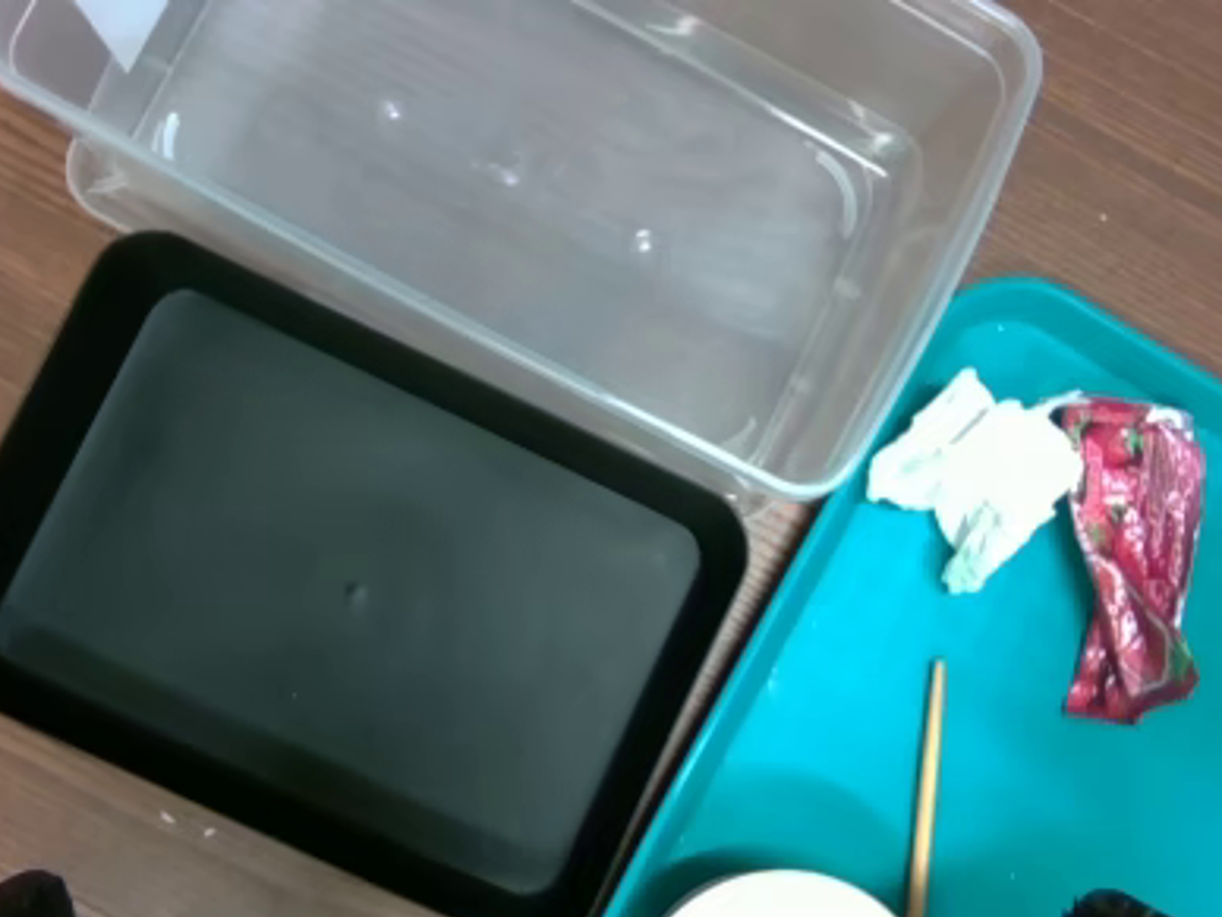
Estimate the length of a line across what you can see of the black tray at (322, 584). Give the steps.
Physical span: about 27.9 cm
Opposite edges: (8, 436), (659, 746)
Apparent span = sqrt((659 - 8)^2 + (746 - 436)^2) = 721 px
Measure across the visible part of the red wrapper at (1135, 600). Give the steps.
Physical span: about 13.1 cm
Opposite edges: (1129, 400), (1139, 715)
Apparent span = sqrt((1139 - 1129)^2 + (715 - 400)^2) = 315 px
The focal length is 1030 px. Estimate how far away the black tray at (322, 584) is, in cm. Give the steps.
Depth = focal length * physical span / apparent span = 1030 * 27.9 / 721 = 39.9 cm
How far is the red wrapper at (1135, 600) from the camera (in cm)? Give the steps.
Depth = focal length * physical span / apparent span = 1030 * 13.1 / 315 = 42.8 cm
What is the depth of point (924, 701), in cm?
43.2
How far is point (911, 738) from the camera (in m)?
0.430
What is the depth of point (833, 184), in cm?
44.0
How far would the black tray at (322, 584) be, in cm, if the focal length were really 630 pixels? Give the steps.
Depth = focal length * physical span / apparent span = 630 * 27.9 / 721 = 24.4 cm
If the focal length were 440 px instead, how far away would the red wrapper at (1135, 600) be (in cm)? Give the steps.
Depth = focal length * physical span / apparent span = 440 * 13.1 / 315 = 18.3 cm
